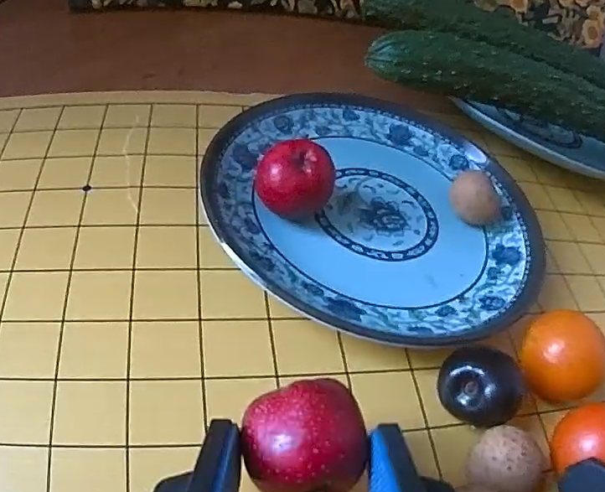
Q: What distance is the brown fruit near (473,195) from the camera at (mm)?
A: 212 mm
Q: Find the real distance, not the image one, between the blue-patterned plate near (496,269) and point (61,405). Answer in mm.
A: 173 mm
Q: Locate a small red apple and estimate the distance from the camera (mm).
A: (293,178), 185 mm
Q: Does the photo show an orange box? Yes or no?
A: no
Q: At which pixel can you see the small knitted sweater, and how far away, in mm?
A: I can't see the small knitted sweater here.
